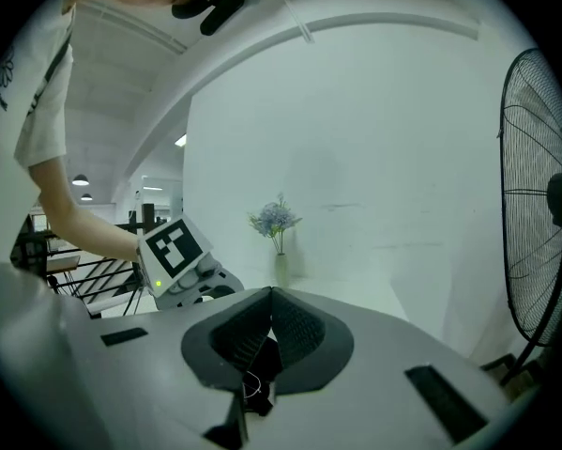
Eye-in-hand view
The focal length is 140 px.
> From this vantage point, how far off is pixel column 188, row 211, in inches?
The depth is 34.3 in.
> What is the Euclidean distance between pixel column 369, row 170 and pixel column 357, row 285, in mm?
approx 387 mm
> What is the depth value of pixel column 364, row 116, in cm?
39.6 cm.
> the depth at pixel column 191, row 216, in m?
It's roughly 0.852 m from the lens.
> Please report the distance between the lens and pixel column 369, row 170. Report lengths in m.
The camera is 0.417 m from pixel column 369, row 170.
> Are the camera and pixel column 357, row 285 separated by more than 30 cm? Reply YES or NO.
YES
